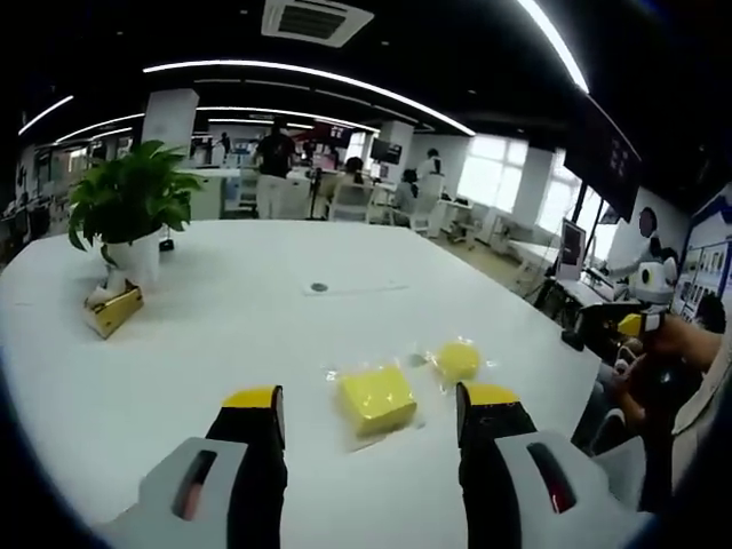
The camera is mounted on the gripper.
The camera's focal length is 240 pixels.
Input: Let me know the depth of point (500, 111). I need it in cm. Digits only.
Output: 338.7
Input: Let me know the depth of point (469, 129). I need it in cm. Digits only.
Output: 465.9
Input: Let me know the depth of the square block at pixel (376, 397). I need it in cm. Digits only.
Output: 28.1
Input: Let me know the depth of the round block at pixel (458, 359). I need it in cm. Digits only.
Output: 37.8
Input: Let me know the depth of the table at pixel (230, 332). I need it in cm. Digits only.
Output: 36.7
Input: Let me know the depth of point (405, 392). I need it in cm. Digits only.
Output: 29.4
